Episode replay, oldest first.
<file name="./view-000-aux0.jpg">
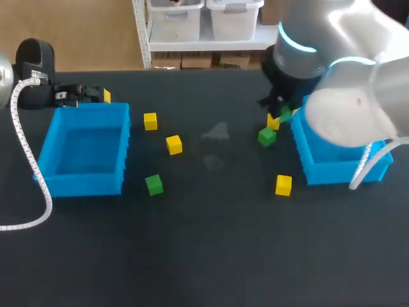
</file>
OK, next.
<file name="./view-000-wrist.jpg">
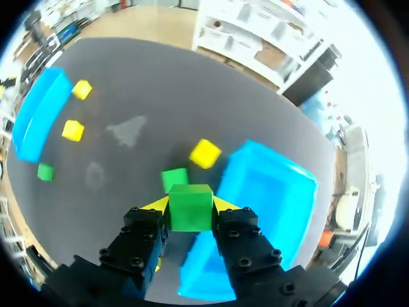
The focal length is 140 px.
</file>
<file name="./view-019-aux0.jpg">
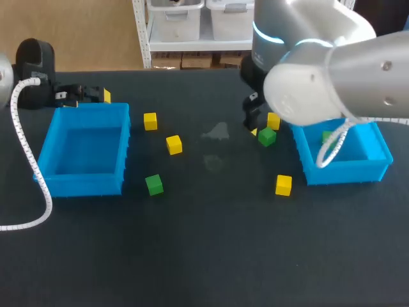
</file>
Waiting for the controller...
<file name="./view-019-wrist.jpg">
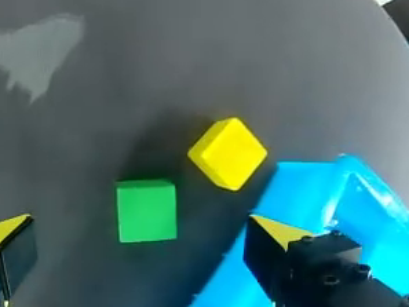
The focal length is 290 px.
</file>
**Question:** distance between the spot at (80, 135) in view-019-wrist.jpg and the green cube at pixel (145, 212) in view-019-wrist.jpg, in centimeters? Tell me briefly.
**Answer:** About 6.1 centimeters.

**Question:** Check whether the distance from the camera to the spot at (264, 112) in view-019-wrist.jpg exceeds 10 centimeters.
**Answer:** yes

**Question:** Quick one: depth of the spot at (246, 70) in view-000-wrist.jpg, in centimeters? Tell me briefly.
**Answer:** Estimated at 123.2 centimeters.

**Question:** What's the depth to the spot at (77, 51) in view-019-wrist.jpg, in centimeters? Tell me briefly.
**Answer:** Around 15.6 centimeters.

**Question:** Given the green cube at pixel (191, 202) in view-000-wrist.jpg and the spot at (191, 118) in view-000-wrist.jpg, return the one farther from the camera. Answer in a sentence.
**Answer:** The spot at (191, 118) in view-000-wrist.jpg lies farther out.

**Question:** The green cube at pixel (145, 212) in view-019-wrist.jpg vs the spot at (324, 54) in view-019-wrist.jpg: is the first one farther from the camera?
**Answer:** no

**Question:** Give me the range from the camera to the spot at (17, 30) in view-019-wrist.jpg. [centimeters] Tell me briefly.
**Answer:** Estimated at 14.3 centimeters.

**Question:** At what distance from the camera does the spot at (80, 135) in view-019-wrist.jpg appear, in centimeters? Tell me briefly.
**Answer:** Close to 15.8 centimeters.

